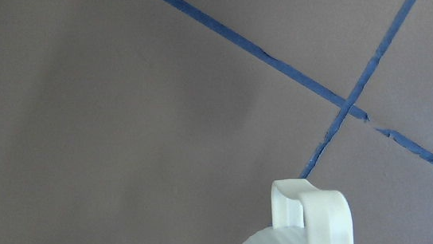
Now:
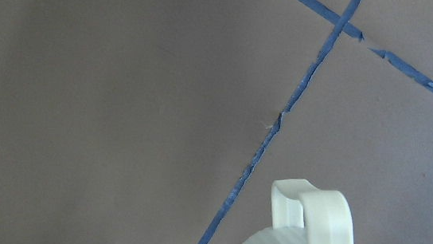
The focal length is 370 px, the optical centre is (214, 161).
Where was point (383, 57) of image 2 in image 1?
[388, 135]
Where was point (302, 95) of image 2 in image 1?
[311, 173]
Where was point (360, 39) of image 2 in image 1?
[366, 120]
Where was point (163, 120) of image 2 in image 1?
[178, 199]
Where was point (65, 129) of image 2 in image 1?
[84, 210]
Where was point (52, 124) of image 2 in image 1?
[71, 206]
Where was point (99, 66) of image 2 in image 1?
[117, 151]
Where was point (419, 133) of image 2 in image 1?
[426, 206]
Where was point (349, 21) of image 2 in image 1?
[354, 104]
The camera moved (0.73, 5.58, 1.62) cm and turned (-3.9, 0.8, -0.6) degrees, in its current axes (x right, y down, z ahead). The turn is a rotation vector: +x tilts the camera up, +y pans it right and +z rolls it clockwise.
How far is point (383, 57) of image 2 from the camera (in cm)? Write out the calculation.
In image 1: (388, 135)
Lens distortion: small
Without the rotation = (388, 135) rotated by (3.9, -0.8, 0.6) degrees = (383, 112)
Parallax in y = 112 - 57 = 55 px
Pixels from centre = 112 - 161 = -49 px
Depth = (focal length * move down - pixels from centre * move ahead) / parallax = (370 * 5.58 - (-49) * 1.62) / 55 = (2064.6 - (-79.38)) / 55 = 2143.98 / 55 = 39.0 cm
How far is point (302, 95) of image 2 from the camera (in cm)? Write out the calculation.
In image 1: (311, 173)
Lens distortion: small
Without the rotation = (311, 173) rotated by (3.9, -0.8, 0.6) degrees = (305, 149)
Parallax in y = 149 - 95 = 54 px
Pixels from centre = 149 - 161 = -12 px
Depth = (focal length * move down - pixels from centre * move ahead) / parallax = (370 * 5.58 - (-12) * 1.62) / 54 = (2064.6 - (-19.44)) / 54 = 2084.04 / 54 = 38.6 cm
